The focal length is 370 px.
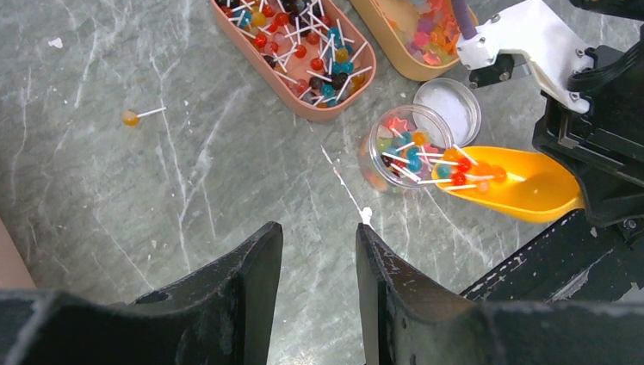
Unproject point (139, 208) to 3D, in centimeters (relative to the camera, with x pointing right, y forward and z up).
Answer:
(-17.6, 36.1, -2.5)

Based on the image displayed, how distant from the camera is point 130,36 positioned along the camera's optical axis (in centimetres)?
38.7

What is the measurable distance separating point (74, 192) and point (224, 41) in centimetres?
21.1

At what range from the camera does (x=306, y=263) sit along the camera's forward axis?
37.9 centimetres

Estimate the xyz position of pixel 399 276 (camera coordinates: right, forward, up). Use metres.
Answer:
(0.019, 0.090, -0.023)

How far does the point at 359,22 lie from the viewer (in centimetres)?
43.6

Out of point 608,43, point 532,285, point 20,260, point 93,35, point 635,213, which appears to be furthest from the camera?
point 608,43

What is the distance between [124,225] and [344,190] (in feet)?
0.717

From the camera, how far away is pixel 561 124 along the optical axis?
211 mm

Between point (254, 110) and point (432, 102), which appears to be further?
point (432, 102)

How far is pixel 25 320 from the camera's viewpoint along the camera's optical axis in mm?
34

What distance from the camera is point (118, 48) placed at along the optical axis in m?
0.383

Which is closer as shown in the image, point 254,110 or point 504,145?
point 254,110

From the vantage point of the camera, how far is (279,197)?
1.266ft

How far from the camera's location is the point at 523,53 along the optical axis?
0.663 feet

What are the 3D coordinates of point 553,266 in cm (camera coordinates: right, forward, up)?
(27.2, 42.5, -9.9)

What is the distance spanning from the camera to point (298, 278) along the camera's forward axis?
37.5 centimetres

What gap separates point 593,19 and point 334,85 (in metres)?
0.396

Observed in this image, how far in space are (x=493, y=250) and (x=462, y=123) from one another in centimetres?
15.1

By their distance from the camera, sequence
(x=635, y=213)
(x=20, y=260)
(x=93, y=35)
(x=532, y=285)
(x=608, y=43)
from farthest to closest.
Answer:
(x=608, y=43), (x=532, y=285), (x=93, y=35), (x=20, y=260), (x=635, y=213)

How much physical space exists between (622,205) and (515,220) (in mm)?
182

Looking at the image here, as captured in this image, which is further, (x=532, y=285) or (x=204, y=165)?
(x=532, y=285)

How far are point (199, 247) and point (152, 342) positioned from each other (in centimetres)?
33.4
